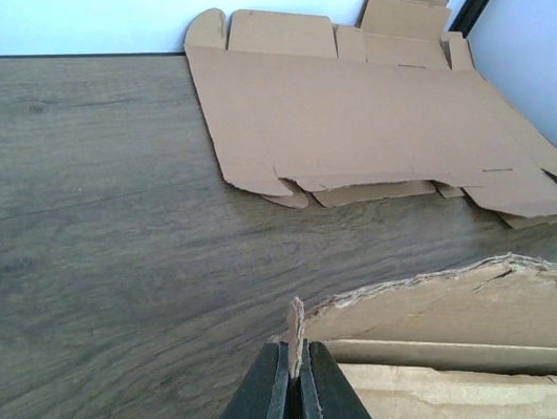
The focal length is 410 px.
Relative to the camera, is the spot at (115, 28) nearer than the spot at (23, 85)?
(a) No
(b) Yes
(a)
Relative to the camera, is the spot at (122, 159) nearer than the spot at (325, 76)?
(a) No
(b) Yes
(b)
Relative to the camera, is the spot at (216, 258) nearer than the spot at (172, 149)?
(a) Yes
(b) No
(a)
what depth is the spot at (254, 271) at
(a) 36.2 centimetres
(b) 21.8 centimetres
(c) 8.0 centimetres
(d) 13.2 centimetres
(a)
